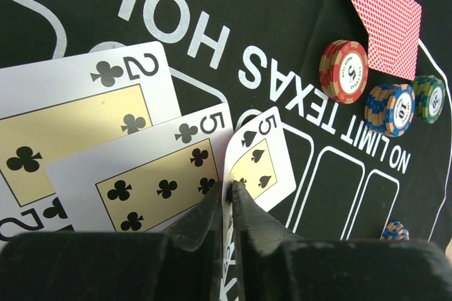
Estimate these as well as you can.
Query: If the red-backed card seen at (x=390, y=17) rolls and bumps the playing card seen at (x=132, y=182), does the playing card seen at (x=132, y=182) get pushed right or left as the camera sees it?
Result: left
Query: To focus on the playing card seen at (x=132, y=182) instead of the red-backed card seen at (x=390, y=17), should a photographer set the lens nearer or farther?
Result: nearer
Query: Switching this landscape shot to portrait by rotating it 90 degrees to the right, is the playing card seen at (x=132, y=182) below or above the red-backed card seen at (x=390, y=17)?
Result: above
